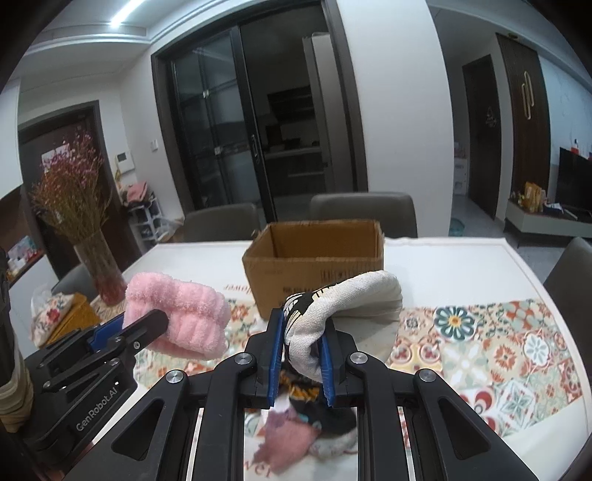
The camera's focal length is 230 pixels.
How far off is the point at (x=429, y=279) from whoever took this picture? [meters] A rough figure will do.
0.47 meters

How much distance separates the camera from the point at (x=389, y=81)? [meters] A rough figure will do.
0.97 meters

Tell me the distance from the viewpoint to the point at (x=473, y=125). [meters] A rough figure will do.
2.14 meters

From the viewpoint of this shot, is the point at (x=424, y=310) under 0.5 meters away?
yes

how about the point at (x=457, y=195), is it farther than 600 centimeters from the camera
no

